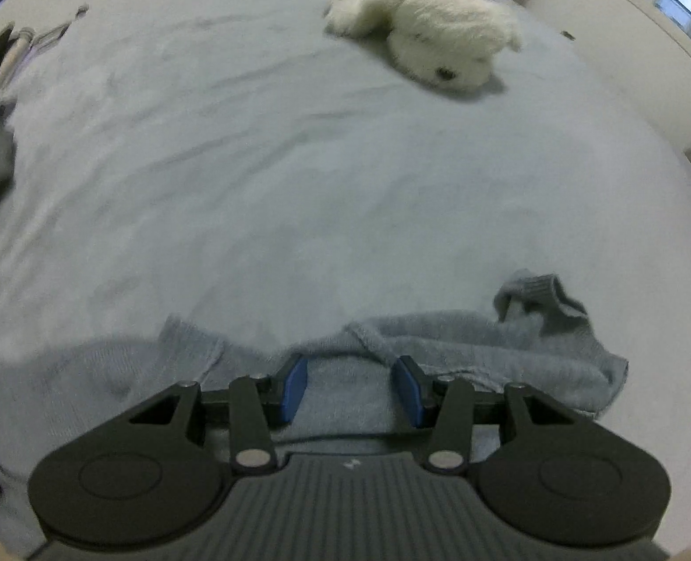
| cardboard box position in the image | Not in this picture |
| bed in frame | True |
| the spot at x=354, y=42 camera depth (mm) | 306 |
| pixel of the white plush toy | x=436, y=31 |
